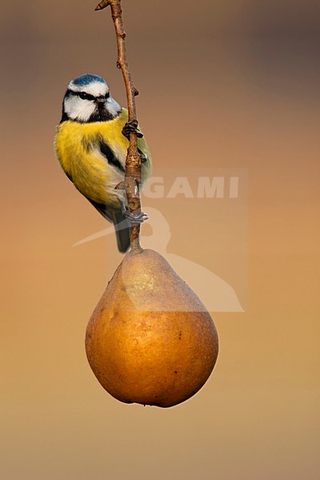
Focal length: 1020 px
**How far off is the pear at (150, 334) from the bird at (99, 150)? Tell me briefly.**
Somewhere around 0.140 metres.

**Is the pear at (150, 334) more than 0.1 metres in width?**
no

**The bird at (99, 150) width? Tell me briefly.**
0.053 metres or so.

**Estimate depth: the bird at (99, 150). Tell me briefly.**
Maybe 0.615 metres.

